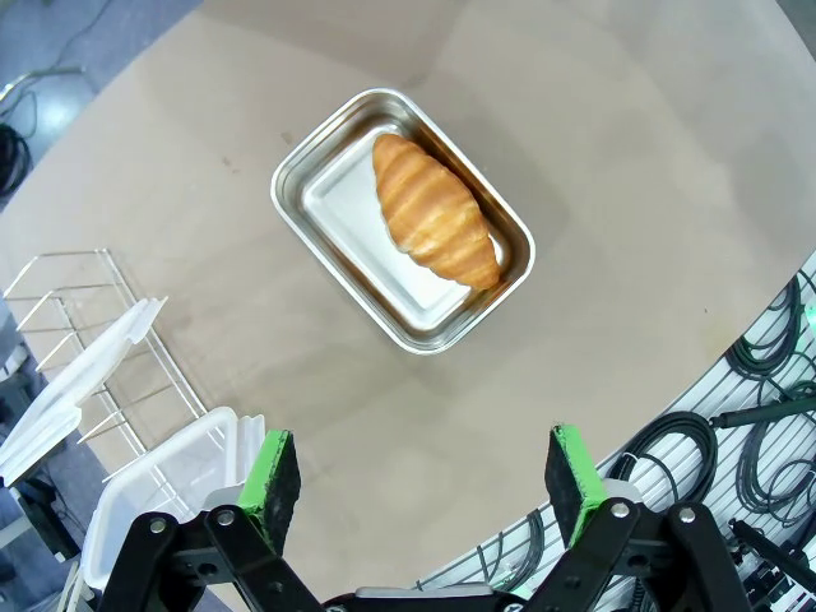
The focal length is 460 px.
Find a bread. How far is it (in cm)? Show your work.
Location: (435, 219)
Endpoints: (396, 136), (463, 283)
Apparent size = sqrt((463 - 396)^2 + (283 - 136)^2) = 162 px
True size ≈ 12.8 cm
Depth = focal length * true size / apparent size = 460 * 12.8 / 162 = 36.3 cm
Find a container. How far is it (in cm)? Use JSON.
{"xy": [324, 185], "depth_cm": 37.7}
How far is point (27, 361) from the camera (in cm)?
130.5
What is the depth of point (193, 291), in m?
0.387
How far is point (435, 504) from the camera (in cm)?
40.3
